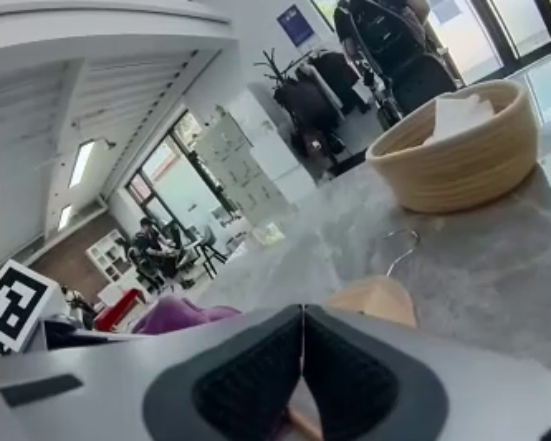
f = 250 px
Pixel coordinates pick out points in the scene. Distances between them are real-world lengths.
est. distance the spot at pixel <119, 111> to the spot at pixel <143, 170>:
227 centimeters
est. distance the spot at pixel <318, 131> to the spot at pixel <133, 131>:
373 centimeters
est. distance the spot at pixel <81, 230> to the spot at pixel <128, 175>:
164 centimeters
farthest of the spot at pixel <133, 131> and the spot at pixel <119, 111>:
the spot at pixel <133, 131>
